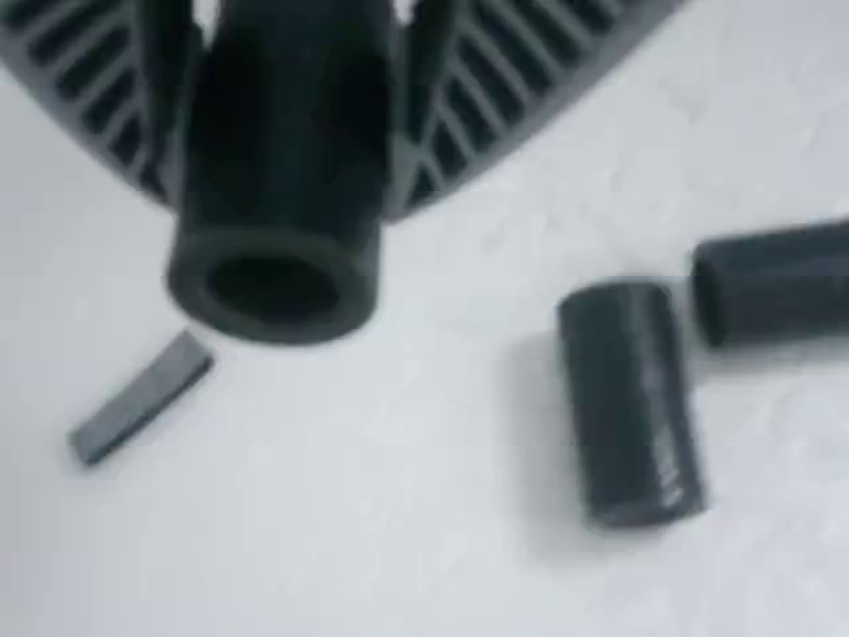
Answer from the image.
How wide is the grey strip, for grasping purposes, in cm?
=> 1.4 cm
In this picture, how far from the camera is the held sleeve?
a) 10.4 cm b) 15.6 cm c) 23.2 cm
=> a
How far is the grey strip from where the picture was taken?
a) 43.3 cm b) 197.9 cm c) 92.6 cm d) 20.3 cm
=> d
